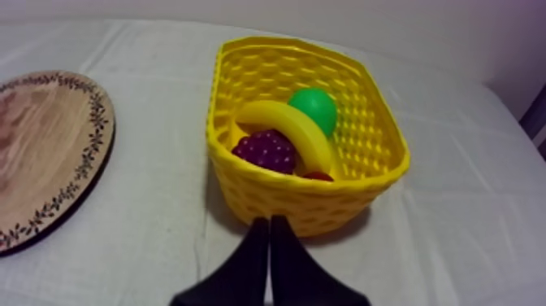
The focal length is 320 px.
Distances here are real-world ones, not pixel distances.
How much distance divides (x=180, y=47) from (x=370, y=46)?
1.332 ft

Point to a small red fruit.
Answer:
(318, 175)

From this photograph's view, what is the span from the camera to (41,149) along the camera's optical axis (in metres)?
0.301

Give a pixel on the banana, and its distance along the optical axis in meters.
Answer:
[285, 128], 0.345 meters

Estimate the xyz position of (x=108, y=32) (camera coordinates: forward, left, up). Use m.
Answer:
(0.507, 0.333, 0.233)

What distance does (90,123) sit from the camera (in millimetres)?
336

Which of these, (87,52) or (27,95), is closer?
(27,95)

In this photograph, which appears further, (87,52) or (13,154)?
(87,52)

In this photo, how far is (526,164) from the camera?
0.510 meters

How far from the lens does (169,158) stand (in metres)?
0.344

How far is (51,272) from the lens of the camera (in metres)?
0.219

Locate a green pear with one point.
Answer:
(314, 107)

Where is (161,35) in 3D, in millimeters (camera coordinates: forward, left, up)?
(527, 225, 221)

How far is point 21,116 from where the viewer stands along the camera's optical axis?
32.6 centimetres

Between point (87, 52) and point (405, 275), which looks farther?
point (87, 52)

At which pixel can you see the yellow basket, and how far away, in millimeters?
[243, 191], 247 millimeters

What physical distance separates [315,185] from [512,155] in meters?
0.533

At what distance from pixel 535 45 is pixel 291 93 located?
762 mm

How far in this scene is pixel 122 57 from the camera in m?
0.461

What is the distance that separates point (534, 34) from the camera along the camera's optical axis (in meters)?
0.611

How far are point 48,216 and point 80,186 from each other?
0.158ft
